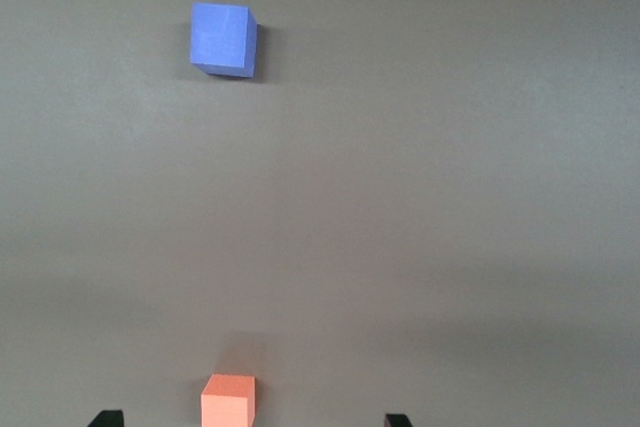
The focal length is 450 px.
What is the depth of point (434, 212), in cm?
54.8
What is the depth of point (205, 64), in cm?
47.9
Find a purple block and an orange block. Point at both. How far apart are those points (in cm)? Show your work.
Purple block: pixel (223, 38), depth: about 46.9 cm
Orange block: pixel (227, 405), depth: about 56.9 cm
Gap in the image plane: about 42.2 cm
Depth gap = 56.9 - 46.9 = 10.0 cm
Straight-line distance = sqrt(gap in the image plane^2 + depth gap^2) = sqrt(42.2^2 + 10.0^2) = 43.4 cm
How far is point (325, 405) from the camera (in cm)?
61.9
